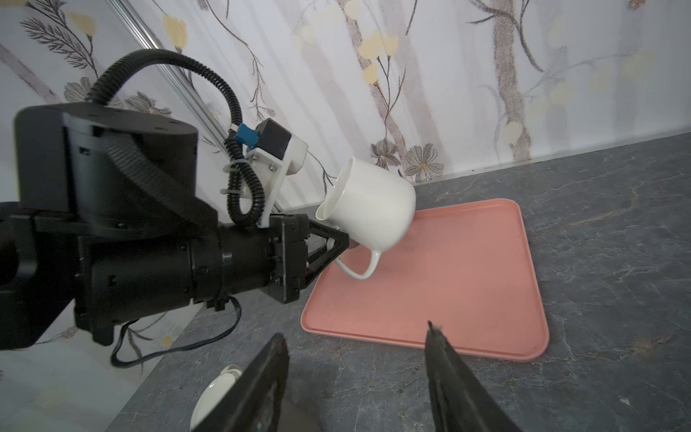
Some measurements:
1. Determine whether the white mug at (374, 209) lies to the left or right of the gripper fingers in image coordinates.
Right.
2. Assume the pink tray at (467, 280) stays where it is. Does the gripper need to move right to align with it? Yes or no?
Yes.
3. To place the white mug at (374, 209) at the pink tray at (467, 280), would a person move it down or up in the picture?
Down.
